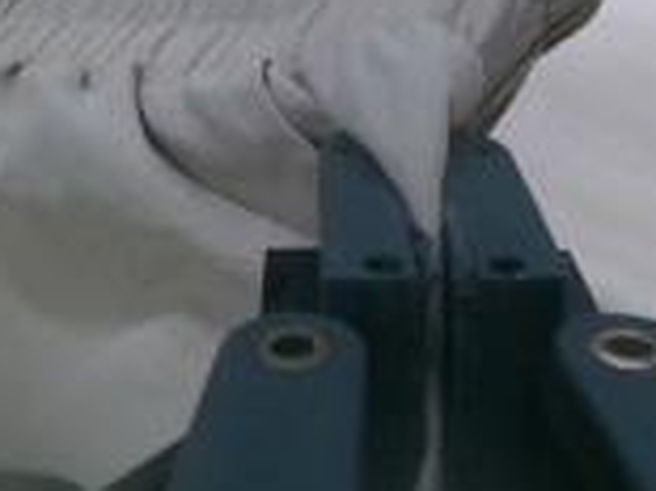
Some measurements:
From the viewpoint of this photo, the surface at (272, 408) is 6.4 cm away.
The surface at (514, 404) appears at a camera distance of 8.2 cm.
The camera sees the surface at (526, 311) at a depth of 8.0 cm.
